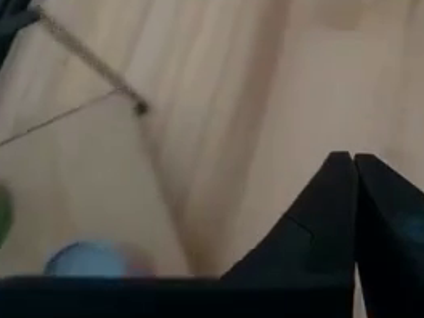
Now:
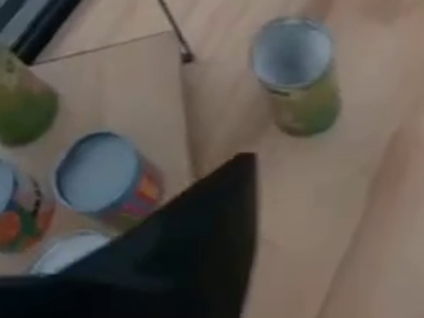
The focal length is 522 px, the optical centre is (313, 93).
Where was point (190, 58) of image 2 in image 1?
[144, 109]
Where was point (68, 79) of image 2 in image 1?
[13, 167]
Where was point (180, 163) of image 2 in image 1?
[166, 236]
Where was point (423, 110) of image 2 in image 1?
[405, 122]
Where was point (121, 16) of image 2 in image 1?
[55, 72]
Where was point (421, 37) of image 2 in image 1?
[388, 41]
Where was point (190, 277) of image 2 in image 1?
on the gripper
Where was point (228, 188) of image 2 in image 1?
on the gripper
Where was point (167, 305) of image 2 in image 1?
on the gripper
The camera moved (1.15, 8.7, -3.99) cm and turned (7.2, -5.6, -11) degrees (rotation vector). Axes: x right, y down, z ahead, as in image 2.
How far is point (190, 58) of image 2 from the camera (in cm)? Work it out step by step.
Match in image 1: (144, 109)
Lens distortion: small
Without the rotation = (144, 109) rotated by (-7.2, 5.6, 11) degrees = (191, 146)
Parallax in y = 146 - 58 = 88 px
Pixels from centre = 146 - 93 = 53 px
Depth = (focal length × move down - pixels from centre × move ahead) / parallax = (522 × 8.7 - 53 × (-3.99)) / 88 = (4541.4 - (-211.47)) / 88 = 4752.87 / 88 = 54.0 cm
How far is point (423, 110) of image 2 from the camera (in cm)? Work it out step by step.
Match in image 1: (405, 122)
Lens distortion: small
Without the rotation = (405, 122) rotated by (-7.2, 5.6, 11) degrees = (447, 213)
Parallax in y = 213 - 110 = 103 px
Pixels from centre = 213 - 93 = 120 px
Depth = (focal length × move down - pixels from centre × move ahead) / parallax = (522 × 8.7 - 120 × (-3.99)) / 103 = (4541.4 - (-478.8)) / 103 = 5020.2 / 103 = 48.7 cm
